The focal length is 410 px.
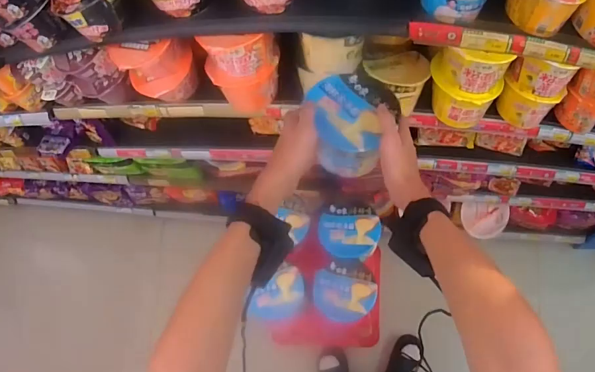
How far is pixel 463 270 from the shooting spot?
13.53 inches

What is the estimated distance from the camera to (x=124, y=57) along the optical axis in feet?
2.400

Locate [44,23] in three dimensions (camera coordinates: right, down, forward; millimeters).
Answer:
(-506, -327, 646)

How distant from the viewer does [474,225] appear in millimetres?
1310

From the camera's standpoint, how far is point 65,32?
678mm

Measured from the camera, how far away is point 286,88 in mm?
879

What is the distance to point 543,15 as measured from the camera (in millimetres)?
505

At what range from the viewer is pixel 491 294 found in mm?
300

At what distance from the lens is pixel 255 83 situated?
762 millimetres

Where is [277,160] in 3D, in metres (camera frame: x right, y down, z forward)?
(-0.022, -0.029, 0.458)

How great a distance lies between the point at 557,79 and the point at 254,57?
1.803 ft

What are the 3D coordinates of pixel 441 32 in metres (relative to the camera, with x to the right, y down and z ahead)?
(0.227, -0.250, 0.591)

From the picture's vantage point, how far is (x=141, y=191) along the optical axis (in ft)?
4.970
